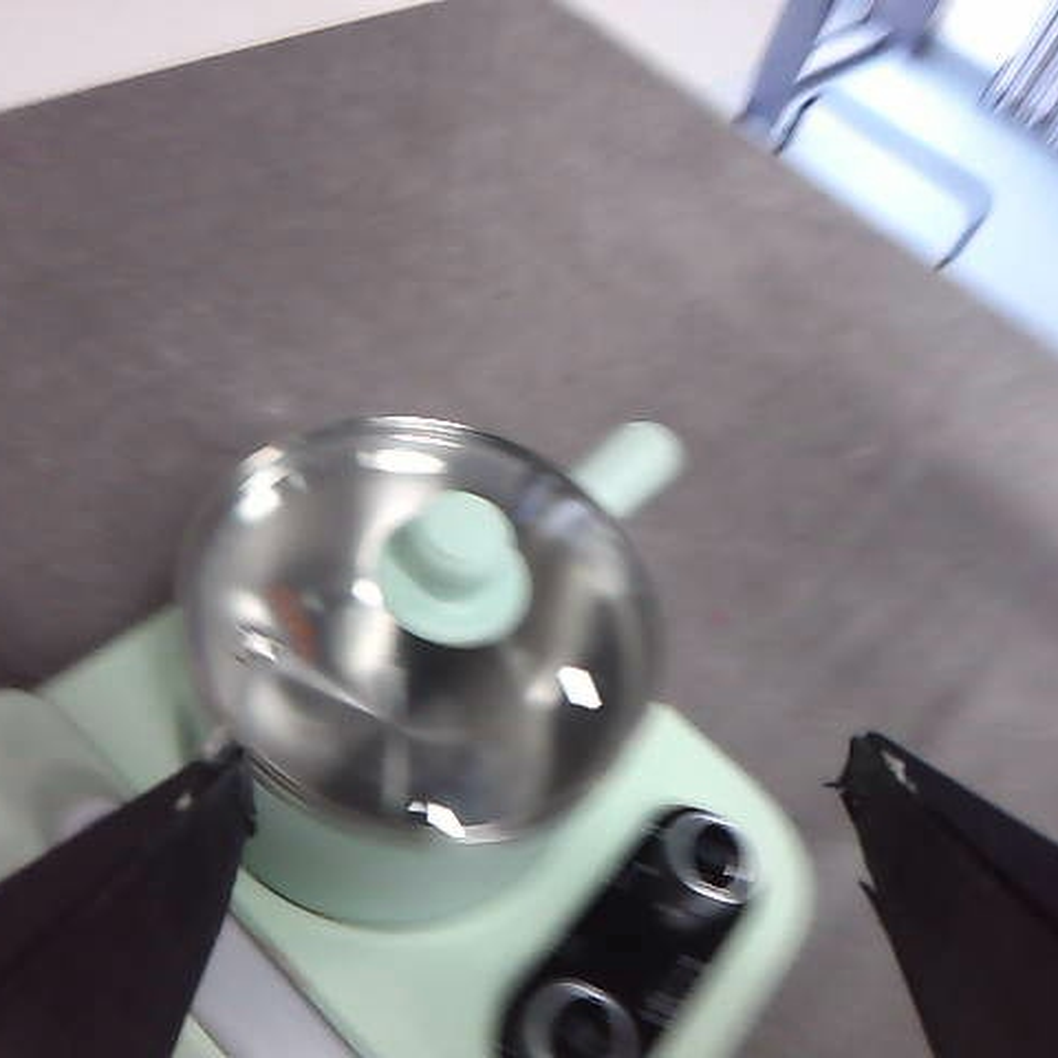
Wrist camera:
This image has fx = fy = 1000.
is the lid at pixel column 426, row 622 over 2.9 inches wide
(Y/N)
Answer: Y.
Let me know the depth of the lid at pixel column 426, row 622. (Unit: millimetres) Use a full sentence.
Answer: The lid at pixel column 426, row 622 sits 304 millimetres from the camera.
